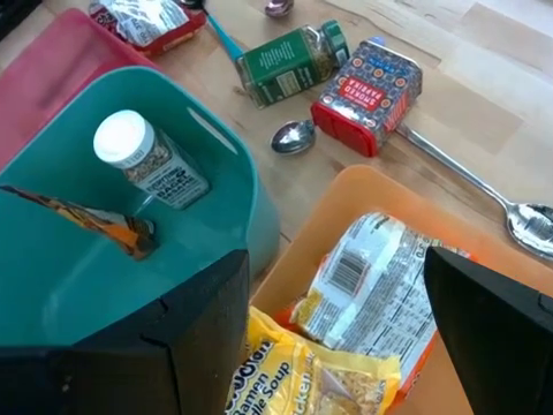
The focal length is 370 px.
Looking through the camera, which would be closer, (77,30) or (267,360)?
(267,360)

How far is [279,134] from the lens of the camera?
1.170 feet

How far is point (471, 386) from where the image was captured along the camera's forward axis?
80 millimetres

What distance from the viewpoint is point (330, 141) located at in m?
0.362

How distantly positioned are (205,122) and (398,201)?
0.536ft

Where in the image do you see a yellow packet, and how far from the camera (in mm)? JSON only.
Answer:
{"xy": [290, 375], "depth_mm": 266}

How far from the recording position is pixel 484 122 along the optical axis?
32.2cm

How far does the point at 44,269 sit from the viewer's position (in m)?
0.356

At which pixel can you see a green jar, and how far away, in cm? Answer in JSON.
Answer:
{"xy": [289, 58], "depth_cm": 35.4}

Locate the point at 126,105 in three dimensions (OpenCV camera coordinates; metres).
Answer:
(-0.124, -0.085, 0.321)

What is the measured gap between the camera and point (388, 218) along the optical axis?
28.3 cm

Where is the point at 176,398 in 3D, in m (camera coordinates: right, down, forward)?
(-0.016, 0.031, 0.062)

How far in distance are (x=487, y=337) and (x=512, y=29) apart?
38.3 centimetres

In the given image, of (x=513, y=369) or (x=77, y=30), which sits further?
(x=77, y=30)

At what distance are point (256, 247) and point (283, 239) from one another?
0.079 metres

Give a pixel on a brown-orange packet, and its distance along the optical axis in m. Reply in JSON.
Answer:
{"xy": [104, 225], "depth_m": 0.311}

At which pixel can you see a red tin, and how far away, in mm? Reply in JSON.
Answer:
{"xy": [368, 93], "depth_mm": 317}

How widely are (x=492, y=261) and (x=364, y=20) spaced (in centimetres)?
28.4

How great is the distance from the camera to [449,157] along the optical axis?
0.320m

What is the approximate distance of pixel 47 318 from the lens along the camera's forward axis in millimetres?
377

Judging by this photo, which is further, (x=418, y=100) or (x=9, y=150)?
(x=9, y=150)
